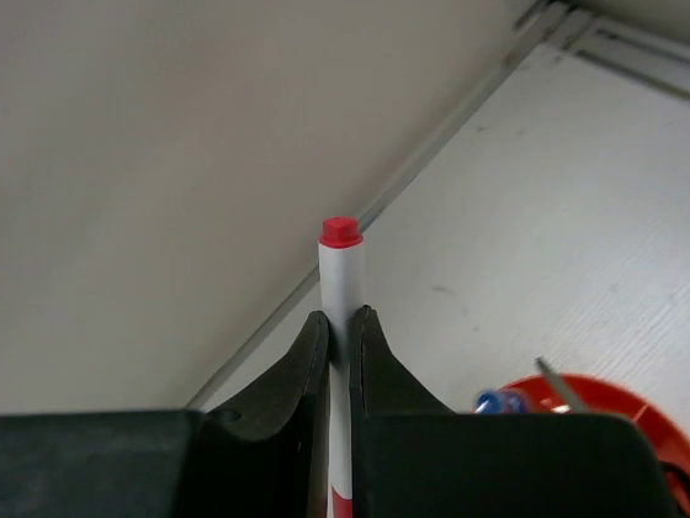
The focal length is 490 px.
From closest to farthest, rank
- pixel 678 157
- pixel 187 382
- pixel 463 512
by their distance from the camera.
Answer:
1. pixel 463 512
2. pixel 678 157
3. pixel 187 382

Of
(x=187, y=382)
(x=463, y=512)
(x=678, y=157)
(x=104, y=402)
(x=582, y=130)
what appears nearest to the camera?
(x=463, y=512)

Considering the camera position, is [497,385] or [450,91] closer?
[497,385]

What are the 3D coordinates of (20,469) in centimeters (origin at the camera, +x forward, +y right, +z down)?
(3.2, -2.1, 1.4)

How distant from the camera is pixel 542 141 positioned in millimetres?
465

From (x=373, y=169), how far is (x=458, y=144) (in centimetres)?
9.5

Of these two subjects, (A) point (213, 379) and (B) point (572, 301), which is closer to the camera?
(B) point (572, 301)

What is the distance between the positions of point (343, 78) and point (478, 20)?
0.164m

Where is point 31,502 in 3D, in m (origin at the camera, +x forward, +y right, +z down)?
(0.031, -0.020, 0.015)

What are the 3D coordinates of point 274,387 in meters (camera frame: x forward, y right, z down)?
(0.088, -0.013, 0.023)

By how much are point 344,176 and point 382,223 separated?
0.067 m

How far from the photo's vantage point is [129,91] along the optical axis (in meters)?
0.347

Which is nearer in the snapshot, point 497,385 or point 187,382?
point 497,385

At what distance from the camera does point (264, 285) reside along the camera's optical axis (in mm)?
543

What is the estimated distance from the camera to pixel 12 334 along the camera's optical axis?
410mm

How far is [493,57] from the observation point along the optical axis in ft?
1.722

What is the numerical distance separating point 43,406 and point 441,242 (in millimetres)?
417

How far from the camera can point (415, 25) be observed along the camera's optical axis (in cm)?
44.4

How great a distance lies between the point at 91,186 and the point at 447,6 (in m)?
0.349

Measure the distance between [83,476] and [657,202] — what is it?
0.454 metres

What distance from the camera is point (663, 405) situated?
337 millimetres

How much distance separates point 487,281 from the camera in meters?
0.443

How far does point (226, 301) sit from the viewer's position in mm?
526
